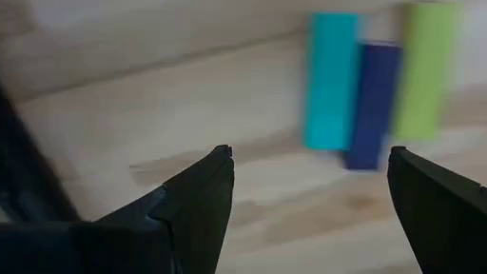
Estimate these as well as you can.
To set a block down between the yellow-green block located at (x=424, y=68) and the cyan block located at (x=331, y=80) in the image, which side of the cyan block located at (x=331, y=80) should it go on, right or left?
right

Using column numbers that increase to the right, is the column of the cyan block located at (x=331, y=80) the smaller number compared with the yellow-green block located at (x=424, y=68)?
yes

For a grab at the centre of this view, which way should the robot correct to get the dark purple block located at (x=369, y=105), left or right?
right

